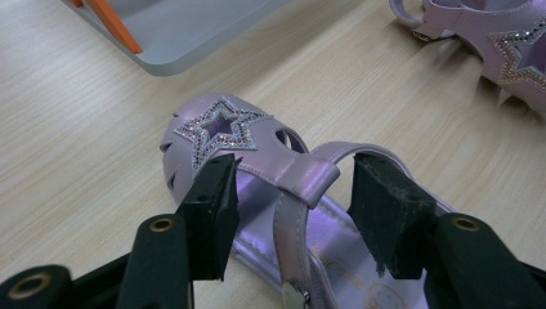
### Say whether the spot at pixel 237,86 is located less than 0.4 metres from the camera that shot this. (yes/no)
yes

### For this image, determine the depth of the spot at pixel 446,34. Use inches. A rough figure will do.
about 9 inches

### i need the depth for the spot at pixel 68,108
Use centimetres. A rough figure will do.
about 21 centimetres

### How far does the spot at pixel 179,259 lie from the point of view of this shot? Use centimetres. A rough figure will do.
about 6 centimetres

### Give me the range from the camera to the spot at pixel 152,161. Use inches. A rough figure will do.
about 7 inches

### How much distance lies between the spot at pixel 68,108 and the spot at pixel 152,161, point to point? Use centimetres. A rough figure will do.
about 9 centimetres

